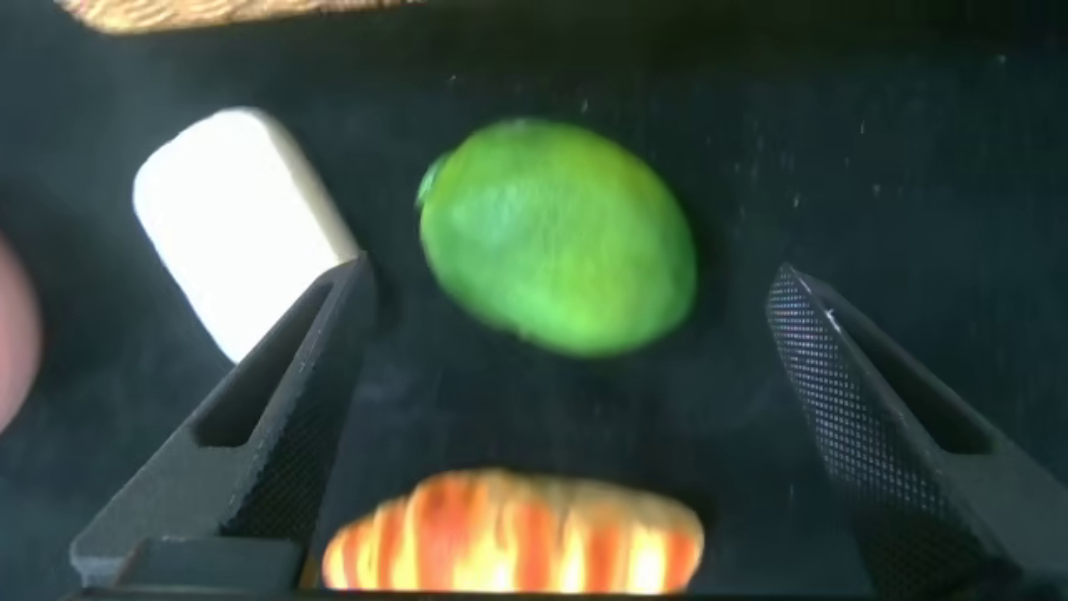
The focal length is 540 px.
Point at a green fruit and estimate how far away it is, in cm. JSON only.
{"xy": [558, 242], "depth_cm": 13.4}
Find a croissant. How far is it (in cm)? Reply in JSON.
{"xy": [494, 531], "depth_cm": 19.6}
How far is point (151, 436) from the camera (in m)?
0.246
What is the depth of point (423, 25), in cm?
18.3
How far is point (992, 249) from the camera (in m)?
0.174
